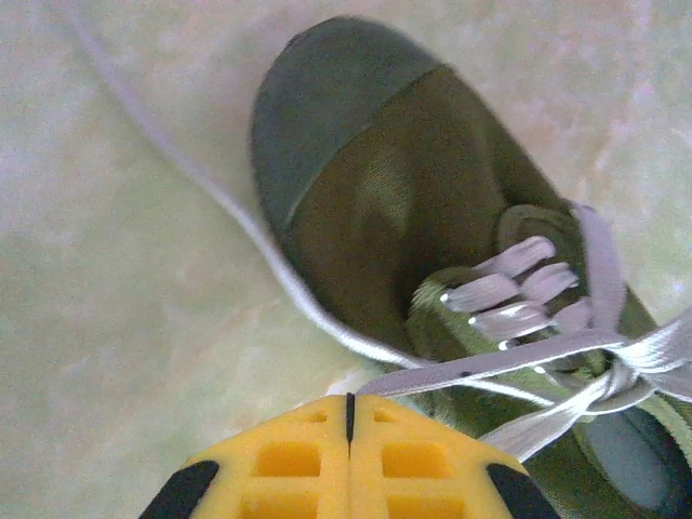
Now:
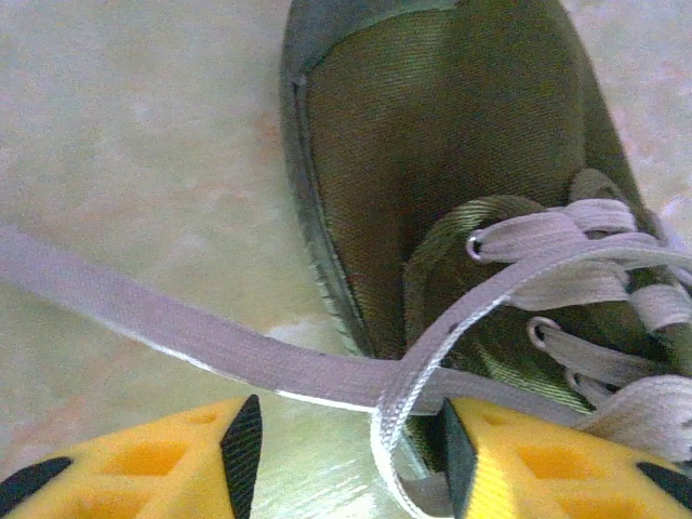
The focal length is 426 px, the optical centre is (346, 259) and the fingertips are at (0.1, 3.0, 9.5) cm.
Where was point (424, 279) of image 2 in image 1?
[422, 334]
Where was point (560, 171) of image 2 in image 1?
[487, 217]
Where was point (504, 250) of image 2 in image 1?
[467, 304]
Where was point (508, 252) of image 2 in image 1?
[471, 305]
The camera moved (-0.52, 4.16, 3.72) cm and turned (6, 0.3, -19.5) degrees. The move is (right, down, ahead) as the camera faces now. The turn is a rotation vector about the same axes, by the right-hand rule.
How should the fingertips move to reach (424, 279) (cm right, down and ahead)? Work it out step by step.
In image 1: (422, 334)
Lens distortion: small
With the camera's turn undone = (422, 334) rotated by (-6, -0.3, 19.5) degrees = (384, 402)
Parallax in y = 402 - 279 = 123 px
Pixels from centre = 402 - 259 = 143 px
Depth = (focal length × move down - pixels from centre × move ahead) / parallax = (426 × 4.16 - 143 × 3.72) / 123 = (1772.16 - 531.96) / 123 = 1240.2 / 123 = 10.1 cm
Right of the camera = (x - centre x) × depth / focal length = (424 - 346) × 10.1 / 426 = 1.8 cm
Down from the camera = (y - centre y) × depth / focal length = (279 - 259) × 10.1 / 426 = 0.5 cm
From the fingertips = (right, down, depth) - fingertips = (1.8, 0.5, 10.1) - (0.1, 3.0, 9.5) = (1.7, -2.5, 0.6) cm
Between the fingers? no
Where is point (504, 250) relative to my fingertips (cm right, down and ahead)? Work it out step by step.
In image 1: (467, 304)
Lens distortion: small
With the camera's turn undone = (467, 304) rotated by (-6, -0.3, 19.5) degrees = (437, 387)
Parallax in y = 387 - 250 = 137 px
Pixels from centre = 387 - 259 = 128 px
Depth = (focal length × move down - pixels from centre × move ahead) / parallax = (426 × 4.16 - 128 × 3.72) / 137 = (1772.16 - 476.16) / 137 = 1296 / 137 = 9.5 cm
Right of the camera = (x - centre x) × depth / focal length = (504 - 346) × 9.5 / 426 = 3.5 cm
Down from the camera = (y - centre y) × depth / focal length = (250 - 259) × 9.5 / 426 = -0.2 cm
From the fingertips = (right, down, depth) - fingertips = (3.5, -0.2, 9.5) - (0.1, 3.0, 9.5) = (3.4, -3.2, 0.0) cm
Between the fingers? no
